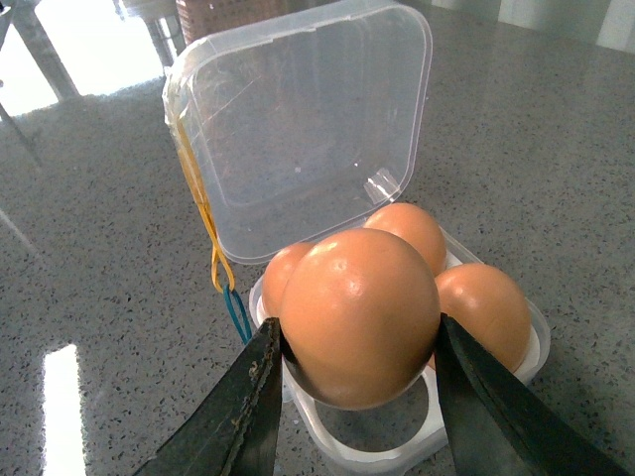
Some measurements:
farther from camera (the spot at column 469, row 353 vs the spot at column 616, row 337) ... The spot at column 616, row 337
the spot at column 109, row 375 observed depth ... 197 mm
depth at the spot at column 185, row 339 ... 207 mm
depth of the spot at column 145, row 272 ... 250 mm
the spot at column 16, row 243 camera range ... 293 mm
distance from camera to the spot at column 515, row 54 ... 439 mm
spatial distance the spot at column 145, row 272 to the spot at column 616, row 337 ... 257 mm
